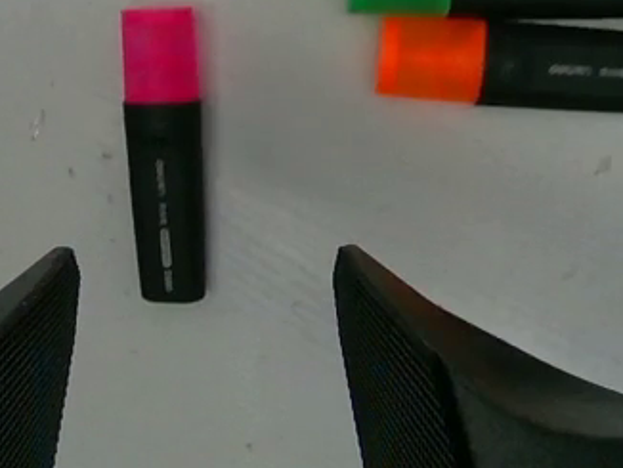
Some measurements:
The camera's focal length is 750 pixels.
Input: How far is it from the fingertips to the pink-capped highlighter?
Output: 4.4 inches
